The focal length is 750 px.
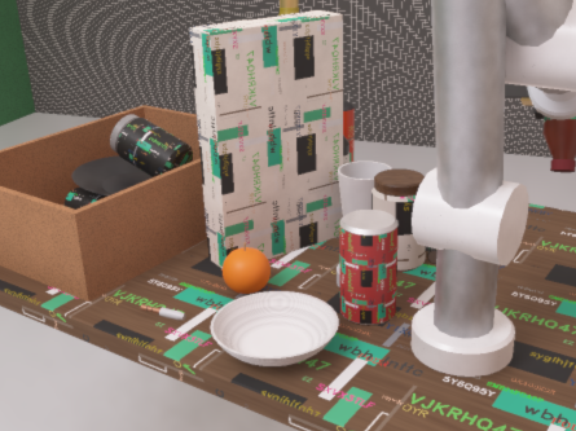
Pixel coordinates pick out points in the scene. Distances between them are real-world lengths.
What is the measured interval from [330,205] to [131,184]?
0.338m

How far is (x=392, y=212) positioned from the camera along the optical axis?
0.951 metres

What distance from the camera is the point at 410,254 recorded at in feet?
3.193

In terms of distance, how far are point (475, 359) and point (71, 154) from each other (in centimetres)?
76.6

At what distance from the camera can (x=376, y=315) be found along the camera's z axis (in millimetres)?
859

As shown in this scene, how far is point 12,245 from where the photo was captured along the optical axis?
1.008 m

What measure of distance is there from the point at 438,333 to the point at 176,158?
0.547 metres

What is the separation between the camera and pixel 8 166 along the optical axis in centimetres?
114.4

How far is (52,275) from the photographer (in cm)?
97.3

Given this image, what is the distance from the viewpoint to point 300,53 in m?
0.958

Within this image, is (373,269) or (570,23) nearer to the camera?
(570,23)

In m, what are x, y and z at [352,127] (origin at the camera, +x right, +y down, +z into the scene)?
(0.109, -0.148, 1.262)

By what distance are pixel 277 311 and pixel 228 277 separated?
0.086 metres

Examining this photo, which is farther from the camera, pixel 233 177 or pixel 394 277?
pixel 233 177

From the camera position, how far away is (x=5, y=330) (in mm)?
2310

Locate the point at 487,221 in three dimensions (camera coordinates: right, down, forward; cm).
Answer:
(18.7, 0.6, 70.2)

